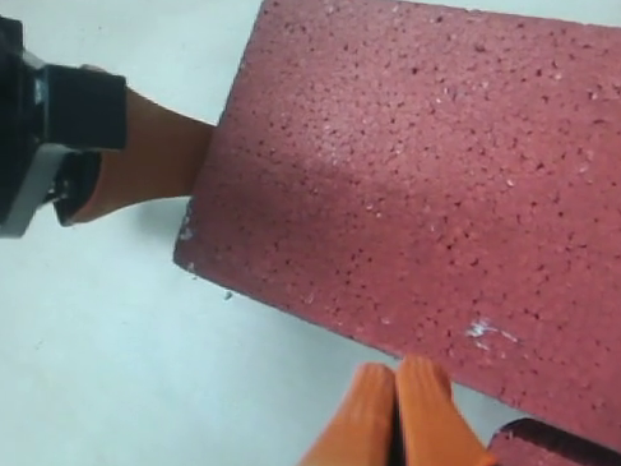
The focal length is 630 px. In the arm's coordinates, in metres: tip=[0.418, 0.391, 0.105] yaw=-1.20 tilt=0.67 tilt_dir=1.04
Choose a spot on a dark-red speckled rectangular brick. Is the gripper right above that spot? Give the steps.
Dark-red speckled rectangular brick: pixel (557, 210)
Spot straight below the gripper: (497, 386)
Error right in the image ≈ 0.018 m
Error up in the image ≈ 0.050 m
Image right, in the arm's axes = (cos(yaw), sin(yaw)) = (cos(-1.20), sin(-1.20)) = (0.362, -0.932)
Image up, in the arm's axes = (-sin(yaw), cos(yaw)) = (0.932, 0.362)
Move = error right · image right + error up · image up = 0.018 · (0.362, -0.932) + 0.050 · (0.932, 0.362) = (0.053, 0.001) m
Target = tip + move = (0.418, 0.391) + (0.053, 0.001) = (0.471, 0.392) m
Distance to move = √(0.053² + 0.001²) = 0.053 m
Lined up (within 0.02 m)? 0.053 ≥ 0.02, so no
